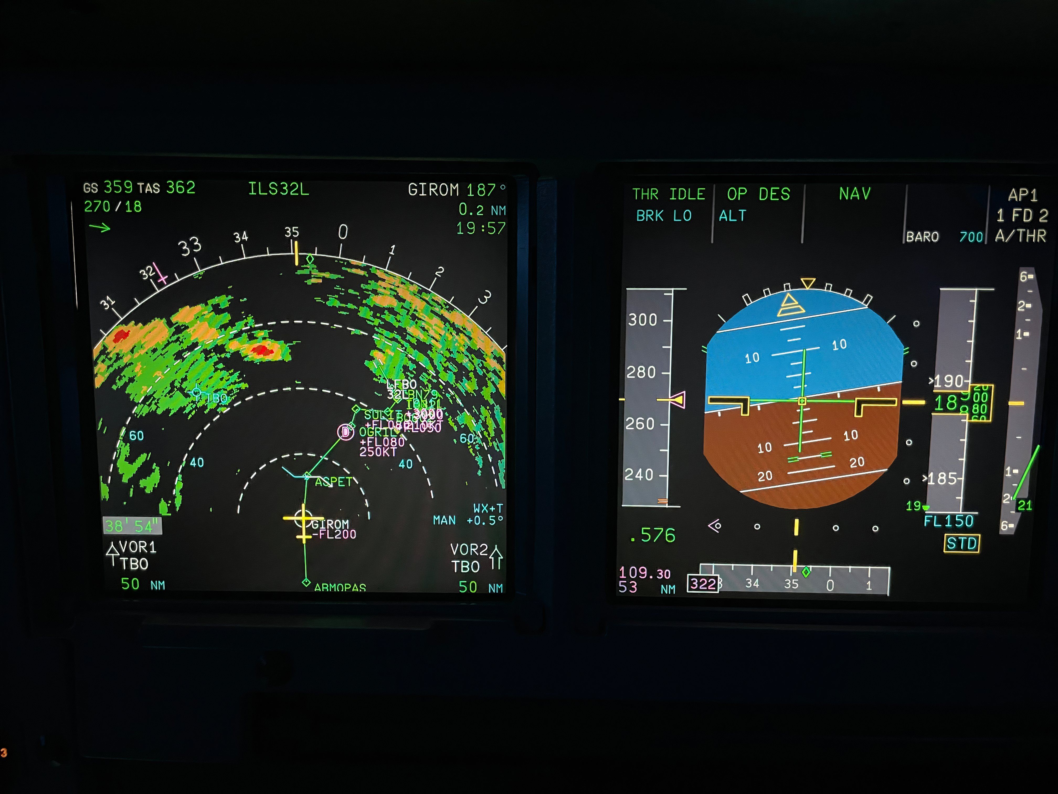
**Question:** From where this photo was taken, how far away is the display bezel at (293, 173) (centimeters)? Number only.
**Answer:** 37.4

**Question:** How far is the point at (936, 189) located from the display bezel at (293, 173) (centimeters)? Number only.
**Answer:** 23.8

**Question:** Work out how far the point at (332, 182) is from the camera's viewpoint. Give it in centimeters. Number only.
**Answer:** 37.6

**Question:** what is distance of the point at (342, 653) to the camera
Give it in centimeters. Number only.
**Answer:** 39.2

